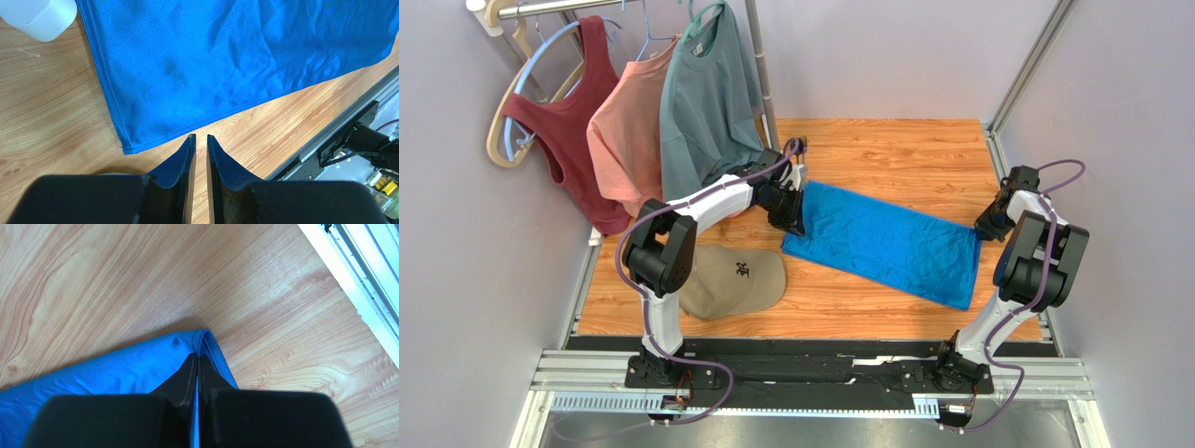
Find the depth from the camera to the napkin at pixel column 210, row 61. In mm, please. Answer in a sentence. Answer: The camera is 196 millimeters from the napkin at pixel column 210, row 61.
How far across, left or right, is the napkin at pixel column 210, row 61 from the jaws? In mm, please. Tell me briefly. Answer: Maybe 8 millimeters right.
